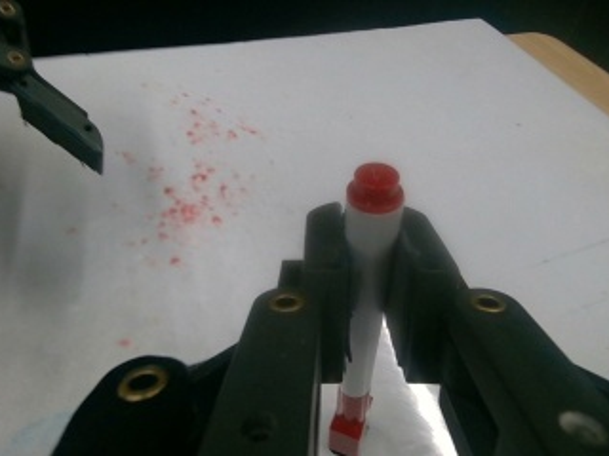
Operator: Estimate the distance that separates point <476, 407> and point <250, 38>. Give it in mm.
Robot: 434 mm.
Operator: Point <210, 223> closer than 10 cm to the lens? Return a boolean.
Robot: False
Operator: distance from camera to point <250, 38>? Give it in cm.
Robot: 42.7 cm.
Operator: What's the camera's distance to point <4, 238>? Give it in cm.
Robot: 21.6 cm.
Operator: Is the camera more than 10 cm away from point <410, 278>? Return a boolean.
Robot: False
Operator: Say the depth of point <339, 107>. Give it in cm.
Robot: 30.4 cm.
